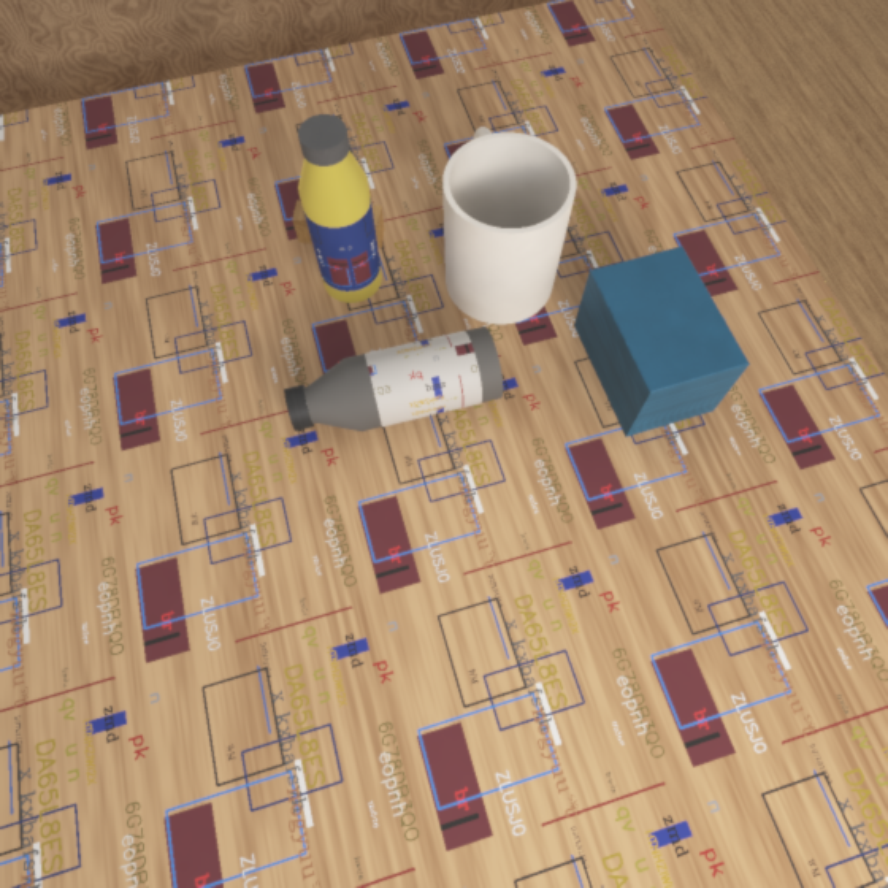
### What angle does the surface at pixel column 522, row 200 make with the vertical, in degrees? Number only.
1

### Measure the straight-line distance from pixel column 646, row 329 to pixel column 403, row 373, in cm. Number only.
16.1

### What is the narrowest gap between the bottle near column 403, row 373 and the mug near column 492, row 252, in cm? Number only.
2.6

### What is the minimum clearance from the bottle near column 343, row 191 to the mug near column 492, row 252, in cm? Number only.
5.0

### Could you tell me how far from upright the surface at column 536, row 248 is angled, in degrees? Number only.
1

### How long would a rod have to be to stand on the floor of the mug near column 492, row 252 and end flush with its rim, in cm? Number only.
9.5

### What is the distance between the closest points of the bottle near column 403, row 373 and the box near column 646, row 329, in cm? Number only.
7.6

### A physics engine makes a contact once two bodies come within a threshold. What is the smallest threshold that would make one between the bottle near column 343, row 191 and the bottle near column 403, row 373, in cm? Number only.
6.8

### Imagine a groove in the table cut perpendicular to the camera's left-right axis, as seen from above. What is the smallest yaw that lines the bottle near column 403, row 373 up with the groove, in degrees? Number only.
76

